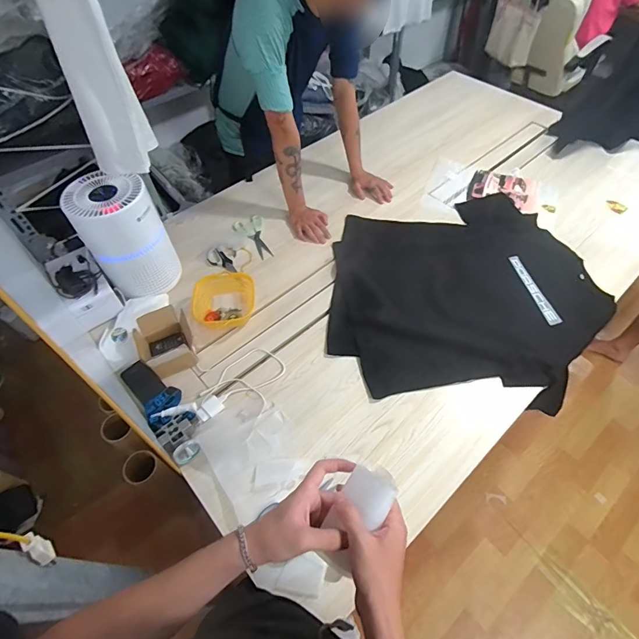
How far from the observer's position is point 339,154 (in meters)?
1.645

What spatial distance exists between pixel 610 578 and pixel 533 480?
1.190ft

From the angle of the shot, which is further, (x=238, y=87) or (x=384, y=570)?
(x=238, y=87)

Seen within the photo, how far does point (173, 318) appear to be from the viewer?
1000 millimetres

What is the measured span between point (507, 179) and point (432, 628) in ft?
5.191

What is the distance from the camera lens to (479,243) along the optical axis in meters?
1.215

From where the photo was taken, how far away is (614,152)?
160.7 cm

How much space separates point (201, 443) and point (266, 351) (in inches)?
11.30

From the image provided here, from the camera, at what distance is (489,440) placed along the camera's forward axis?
88.6cm

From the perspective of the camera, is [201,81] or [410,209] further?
[201,81]

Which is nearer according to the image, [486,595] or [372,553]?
[372,553]

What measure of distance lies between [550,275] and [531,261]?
2.79 inches

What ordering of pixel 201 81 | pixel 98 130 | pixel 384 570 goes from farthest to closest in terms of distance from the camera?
pixel 201 81 > pixel 98 130 > pixel 384 570

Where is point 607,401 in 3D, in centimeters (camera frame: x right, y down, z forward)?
(133.8, 37.9, 179.7)

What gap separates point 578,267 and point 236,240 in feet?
3.523

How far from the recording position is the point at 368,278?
116.7 centimetres

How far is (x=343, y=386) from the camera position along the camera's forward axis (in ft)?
3.166

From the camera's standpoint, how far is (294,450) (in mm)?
879

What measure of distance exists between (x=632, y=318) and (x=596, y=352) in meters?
0.218

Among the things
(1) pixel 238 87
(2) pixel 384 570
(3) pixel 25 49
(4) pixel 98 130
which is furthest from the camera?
(1) pixel 238 87

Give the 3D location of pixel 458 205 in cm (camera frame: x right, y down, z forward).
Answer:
(48.8, -40.2, 136.0)

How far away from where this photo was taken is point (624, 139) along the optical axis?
162.0 cm

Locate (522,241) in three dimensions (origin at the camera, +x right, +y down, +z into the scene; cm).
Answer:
(65.5, -25.3, 125.0)
